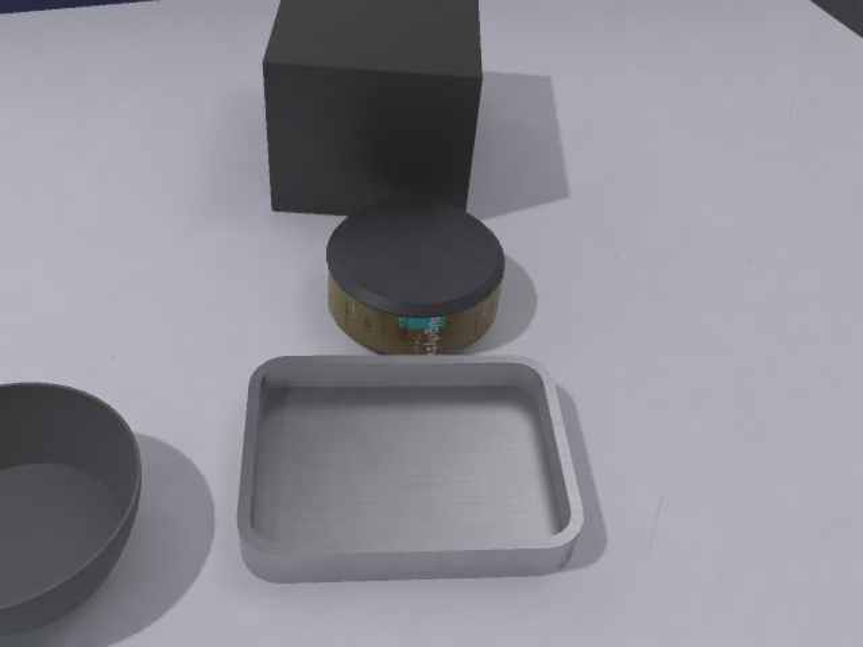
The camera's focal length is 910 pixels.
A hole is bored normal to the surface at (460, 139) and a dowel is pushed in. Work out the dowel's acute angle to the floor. 0 deg.
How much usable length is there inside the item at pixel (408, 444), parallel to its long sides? 12.1cm.
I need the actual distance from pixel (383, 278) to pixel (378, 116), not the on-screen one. 9.3cm.
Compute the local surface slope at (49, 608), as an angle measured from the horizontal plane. 74 deg.
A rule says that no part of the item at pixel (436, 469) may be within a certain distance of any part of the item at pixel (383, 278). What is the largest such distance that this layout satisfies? 1.3cm.
